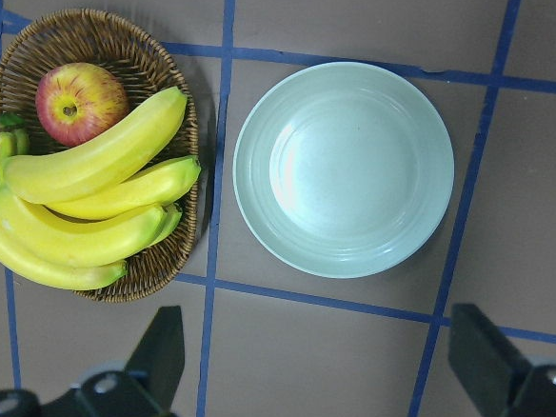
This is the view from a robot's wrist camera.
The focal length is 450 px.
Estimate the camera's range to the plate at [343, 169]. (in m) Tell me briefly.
I'd say 0.414m.
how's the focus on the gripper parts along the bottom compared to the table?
gripper blurry, table sharper
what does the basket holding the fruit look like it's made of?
it looks like it's woven from brown wicker or a similar material.
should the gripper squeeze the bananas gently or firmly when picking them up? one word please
gently
